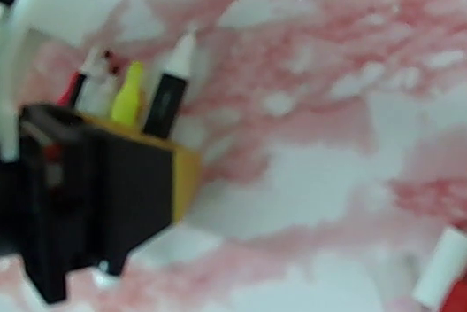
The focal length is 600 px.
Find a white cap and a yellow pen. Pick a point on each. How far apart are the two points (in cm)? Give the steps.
White cap: pixel (454, 253), depth ≈ 21.6 cm
Yellow pen: pixel (127, 105), depth ≈ 36.4 cm
Gap across the image ≈ 16.7 cm
Depth gap = 36.4 - 21.6 = 14.8 cm
Total distance = √(gap across the image² + depth gap²) = √(16.7² + 14.8²) = 22.3 cm
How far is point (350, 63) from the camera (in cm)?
28.3
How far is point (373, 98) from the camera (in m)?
0.270
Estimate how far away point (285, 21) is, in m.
0.316
